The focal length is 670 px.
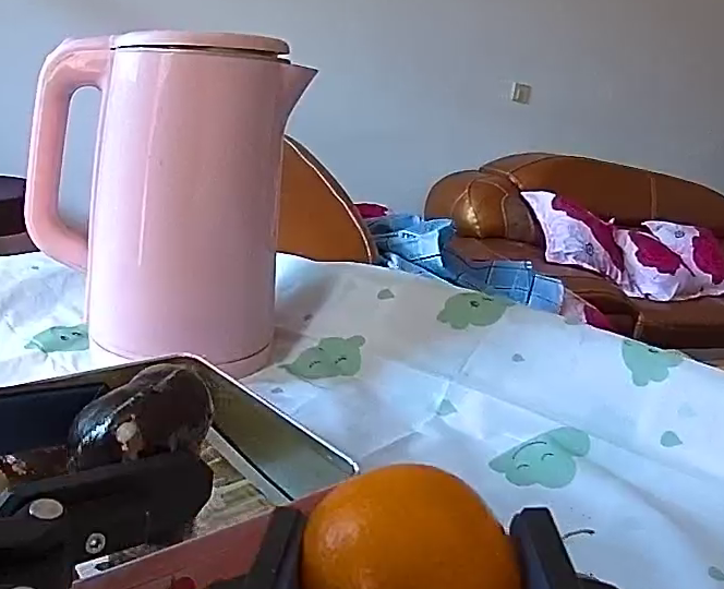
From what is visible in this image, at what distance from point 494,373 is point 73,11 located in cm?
234.4

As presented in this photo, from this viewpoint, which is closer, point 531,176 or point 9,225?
point 9,225

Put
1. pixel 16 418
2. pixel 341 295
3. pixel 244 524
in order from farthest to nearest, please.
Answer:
1. pixel 341 295
2. pixel 244 524
3. pixel 16 418

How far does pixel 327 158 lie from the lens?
2698 millimetres

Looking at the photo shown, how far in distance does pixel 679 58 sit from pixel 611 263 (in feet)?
5.325

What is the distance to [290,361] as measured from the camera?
19.36 inches

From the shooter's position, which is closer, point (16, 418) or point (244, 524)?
point (16, 418)

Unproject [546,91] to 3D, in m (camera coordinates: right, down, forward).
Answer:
(0.856, -0.973, 2.981)

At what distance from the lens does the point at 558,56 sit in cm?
295.2

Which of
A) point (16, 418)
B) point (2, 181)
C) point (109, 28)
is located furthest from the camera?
point (109, 28)

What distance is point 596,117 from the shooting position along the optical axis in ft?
10.233

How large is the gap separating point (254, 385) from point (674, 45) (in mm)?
3557

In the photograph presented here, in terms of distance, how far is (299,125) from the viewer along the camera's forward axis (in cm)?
261.7

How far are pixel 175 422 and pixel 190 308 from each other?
0.279 metres

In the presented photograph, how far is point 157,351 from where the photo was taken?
429 millimetres

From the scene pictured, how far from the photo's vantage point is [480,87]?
2858 mm

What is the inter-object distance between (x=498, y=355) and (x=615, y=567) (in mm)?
188

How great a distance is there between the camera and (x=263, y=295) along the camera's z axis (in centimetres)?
46.7

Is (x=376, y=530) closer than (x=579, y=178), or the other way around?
(x=376, y=530)

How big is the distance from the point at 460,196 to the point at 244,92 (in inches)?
92.10

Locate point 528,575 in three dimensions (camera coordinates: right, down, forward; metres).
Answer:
(0.026, 0.043, 0.095)

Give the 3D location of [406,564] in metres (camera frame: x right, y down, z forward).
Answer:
(0.006, 0.041, 0.096)

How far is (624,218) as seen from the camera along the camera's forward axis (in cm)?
290.1
